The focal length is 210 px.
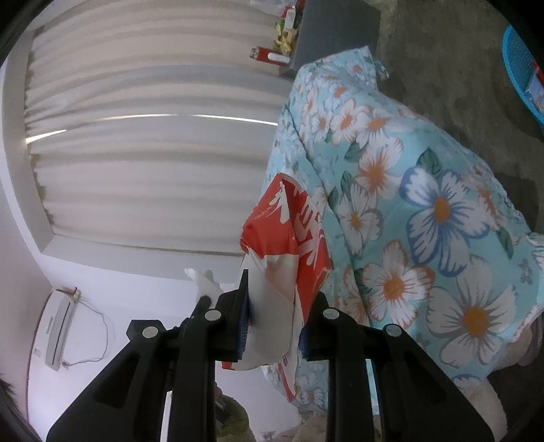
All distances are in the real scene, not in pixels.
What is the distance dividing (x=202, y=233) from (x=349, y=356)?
5.320 feet

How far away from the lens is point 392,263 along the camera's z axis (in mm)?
142

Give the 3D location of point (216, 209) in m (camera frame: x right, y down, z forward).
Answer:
(-0.390, -0.114, 1.484)

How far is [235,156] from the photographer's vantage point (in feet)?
4.17

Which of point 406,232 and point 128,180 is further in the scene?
point 128,180

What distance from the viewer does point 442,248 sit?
0.320 ft

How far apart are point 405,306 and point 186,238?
1647 millimetres

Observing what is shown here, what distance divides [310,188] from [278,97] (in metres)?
0.99

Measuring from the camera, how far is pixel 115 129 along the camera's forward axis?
3.174ft

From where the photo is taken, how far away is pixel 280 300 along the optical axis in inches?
3.72

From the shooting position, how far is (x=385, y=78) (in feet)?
1.34

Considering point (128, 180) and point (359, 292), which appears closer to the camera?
point (359, 292)

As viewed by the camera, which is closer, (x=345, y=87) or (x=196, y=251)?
(x=345, y=87)

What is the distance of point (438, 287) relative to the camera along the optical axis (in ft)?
0.32

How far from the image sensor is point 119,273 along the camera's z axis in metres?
1.30

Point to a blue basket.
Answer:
(524,74)

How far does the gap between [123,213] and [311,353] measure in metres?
1.74

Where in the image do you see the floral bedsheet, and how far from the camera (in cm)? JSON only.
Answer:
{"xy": [424, 211], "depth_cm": 11.4}

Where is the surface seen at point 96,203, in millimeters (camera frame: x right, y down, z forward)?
(-1389, -175, 1250)
